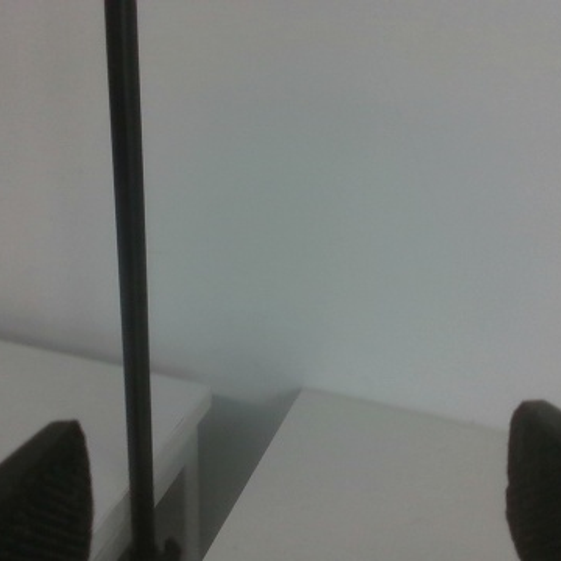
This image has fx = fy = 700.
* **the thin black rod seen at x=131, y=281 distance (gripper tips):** 0.341 meters
